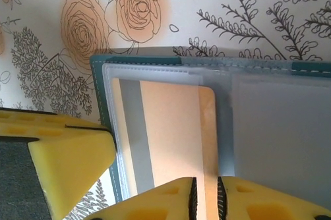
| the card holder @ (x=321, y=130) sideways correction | 3 cm right |
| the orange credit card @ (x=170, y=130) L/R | left |
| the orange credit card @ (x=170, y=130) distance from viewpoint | 10 cm |
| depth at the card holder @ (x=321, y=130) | 6 cm |
